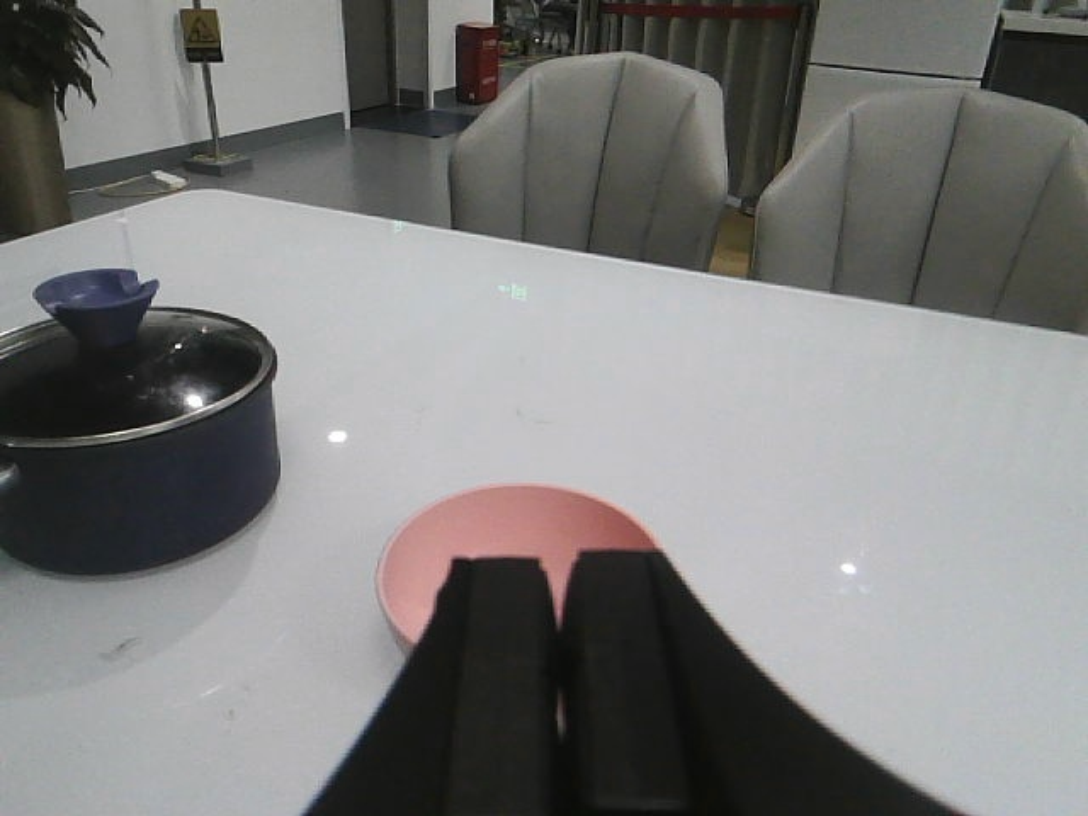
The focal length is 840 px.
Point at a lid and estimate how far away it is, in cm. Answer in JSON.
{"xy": [70, 391], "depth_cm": 43.6}
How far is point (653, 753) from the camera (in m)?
0.08
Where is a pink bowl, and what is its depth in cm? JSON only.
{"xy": [541, 522], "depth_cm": 44.2}
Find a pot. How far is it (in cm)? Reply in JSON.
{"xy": [141, 454], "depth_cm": 41.8}
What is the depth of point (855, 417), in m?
0.65
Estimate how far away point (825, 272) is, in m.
1.26
